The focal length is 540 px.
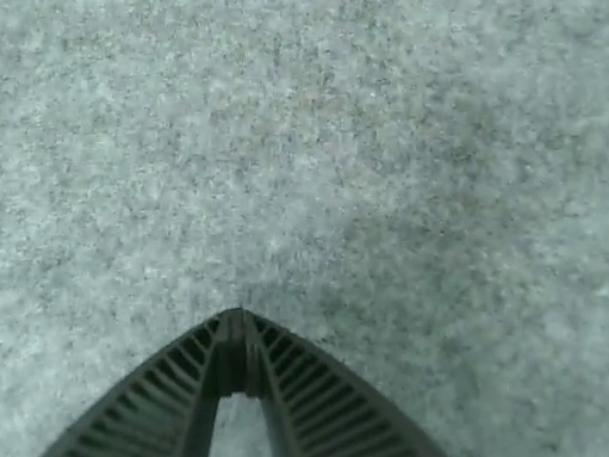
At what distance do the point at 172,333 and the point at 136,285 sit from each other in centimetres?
1.8

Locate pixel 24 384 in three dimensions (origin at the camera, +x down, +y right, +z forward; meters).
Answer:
(0.043, -0.078, 0.146)

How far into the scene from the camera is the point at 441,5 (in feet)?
0.617

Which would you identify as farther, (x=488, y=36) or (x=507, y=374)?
(x=488, y=36)

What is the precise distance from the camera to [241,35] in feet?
0.601

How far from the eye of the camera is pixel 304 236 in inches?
6.41

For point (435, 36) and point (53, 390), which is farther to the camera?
point (435, 36)

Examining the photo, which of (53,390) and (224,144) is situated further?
(224,144)

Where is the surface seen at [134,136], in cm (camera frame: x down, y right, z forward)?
(-2.9, -5.5, 17.1)

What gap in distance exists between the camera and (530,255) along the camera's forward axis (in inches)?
6.41

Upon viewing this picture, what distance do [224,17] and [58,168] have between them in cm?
7.6

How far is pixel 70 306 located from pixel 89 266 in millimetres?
13

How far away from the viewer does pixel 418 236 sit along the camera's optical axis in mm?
164

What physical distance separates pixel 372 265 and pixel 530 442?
0.206ft

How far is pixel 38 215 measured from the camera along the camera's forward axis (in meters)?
0.162

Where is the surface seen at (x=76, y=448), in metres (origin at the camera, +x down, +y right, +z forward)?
(0.033, -0.035, 0.080)

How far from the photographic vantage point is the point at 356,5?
187 mm

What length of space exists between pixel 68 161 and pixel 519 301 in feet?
0.469

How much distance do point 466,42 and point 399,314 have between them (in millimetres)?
94

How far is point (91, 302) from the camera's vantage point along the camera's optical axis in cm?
15.4

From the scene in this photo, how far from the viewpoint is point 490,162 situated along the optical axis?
0.561ft
